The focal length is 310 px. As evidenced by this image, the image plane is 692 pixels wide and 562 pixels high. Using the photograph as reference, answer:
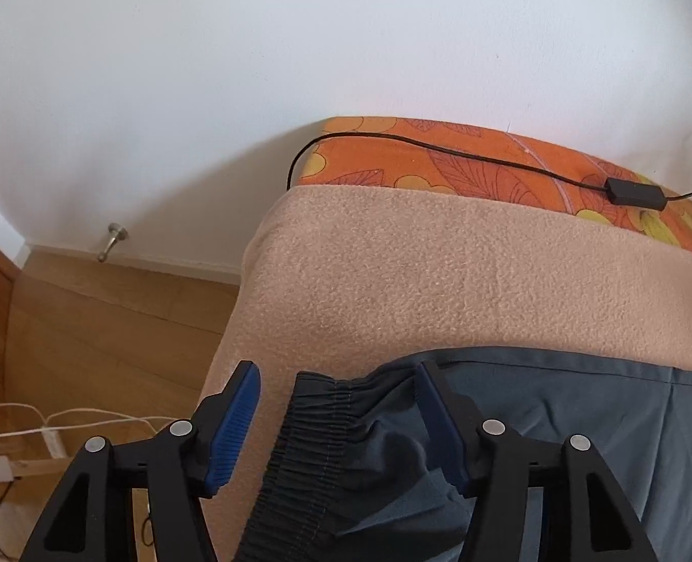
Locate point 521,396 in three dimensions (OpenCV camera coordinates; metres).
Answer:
(0.073, 0.048, 0.109)

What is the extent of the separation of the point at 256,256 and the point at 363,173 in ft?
0.284

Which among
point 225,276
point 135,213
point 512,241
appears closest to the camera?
point 512,241

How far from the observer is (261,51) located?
0.625ft

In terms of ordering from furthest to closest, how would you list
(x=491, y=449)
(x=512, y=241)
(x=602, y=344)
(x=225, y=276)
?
(x=225, y=276) > (x=512, y=241) > (x=602, y=344) > (x=491, y=449)

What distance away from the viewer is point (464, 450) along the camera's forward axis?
0.220 ft

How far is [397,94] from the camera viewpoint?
21.2 centimetres

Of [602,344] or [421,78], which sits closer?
[602,344]

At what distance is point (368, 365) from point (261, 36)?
238 millimetres

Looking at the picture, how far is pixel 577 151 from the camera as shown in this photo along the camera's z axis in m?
0.202

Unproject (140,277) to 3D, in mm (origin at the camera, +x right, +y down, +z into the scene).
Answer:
(-434, -8, 562)

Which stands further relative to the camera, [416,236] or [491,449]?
[416,236]

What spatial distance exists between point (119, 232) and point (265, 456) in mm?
543

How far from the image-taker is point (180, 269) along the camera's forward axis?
539 millimetres

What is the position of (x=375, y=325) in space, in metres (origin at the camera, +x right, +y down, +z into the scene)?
(0.013, 0.020, 0.138)

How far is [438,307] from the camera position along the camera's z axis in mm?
139

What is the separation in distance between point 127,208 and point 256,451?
1.511ft

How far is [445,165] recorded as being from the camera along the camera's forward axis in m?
0.194

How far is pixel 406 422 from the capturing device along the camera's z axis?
0.353 ft

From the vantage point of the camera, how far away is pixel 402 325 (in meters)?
0.136

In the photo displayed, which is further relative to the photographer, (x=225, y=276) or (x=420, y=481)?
(x=225, y=276)

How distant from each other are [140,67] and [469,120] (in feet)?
0.993

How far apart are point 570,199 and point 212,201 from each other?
38.2cm
